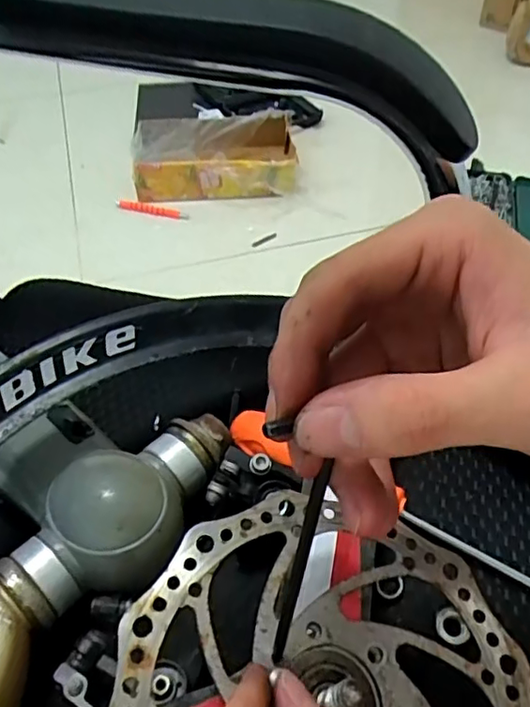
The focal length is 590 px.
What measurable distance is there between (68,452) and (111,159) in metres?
1.095

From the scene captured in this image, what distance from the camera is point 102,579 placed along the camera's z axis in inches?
11.13

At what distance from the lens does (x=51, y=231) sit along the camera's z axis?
1298 mm

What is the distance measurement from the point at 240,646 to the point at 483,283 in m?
0.228

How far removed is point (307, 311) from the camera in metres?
0.159

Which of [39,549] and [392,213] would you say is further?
[392,213]

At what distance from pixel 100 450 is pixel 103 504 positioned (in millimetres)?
43

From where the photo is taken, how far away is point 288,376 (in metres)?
0.155

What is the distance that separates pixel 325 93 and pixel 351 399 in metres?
0.221

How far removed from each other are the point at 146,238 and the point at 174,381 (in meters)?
0.924

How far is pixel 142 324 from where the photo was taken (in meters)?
0.323

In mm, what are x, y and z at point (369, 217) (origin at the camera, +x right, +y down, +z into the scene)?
(220, -287, 1231)

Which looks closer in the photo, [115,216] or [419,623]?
[419,623]

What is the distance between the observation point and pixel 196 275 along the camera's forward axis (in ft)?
3.839

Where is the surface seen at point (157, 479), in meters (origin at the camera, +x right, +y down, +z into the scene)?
(-0.056, 0.066, 0.308)

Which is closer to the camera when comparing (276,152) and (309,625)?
(309,625)

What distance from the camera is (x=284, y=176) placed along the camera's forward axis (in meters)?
1.231

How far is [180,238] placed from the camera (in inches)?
49.50

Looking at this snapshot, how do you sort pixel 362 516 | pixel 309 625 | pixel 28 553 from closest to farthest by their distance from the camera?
1. pixel 362 516
2. pixel 309 625
3. pixel 28 553

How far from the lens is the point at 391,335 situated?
0.188 metres

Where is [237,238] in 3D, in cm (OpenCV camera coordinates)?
(-5.9, -25.1, 127.9)

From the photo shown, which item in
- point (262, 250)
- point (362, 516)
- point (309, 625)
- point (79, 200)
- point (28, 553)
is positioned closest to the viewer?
point (362, 516)
